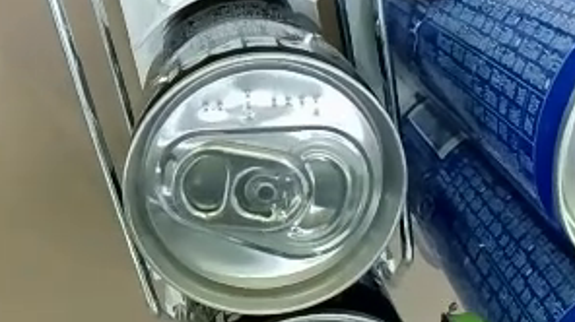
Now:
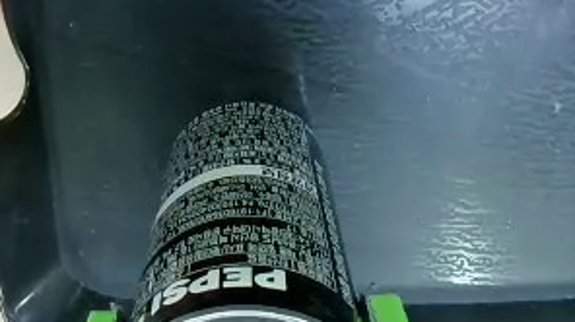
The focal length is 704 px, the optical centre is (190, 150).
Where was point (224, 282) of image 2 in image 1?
moved
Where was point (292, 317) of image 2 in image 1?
moved
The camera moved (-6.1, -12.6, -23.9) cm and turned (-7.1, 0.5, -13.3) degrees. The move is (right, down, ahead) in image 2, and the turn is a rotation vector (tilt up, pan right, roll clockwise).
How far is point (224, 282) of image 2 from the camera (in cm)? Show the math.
Same point in image 1: it moved, so can't triangulate
Depth ≈ 13.0 cm
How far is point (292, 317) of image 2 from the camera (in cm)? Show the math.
Same point in image 1: it moved, so can't triangulate
Depth ≈ 12.0 cm
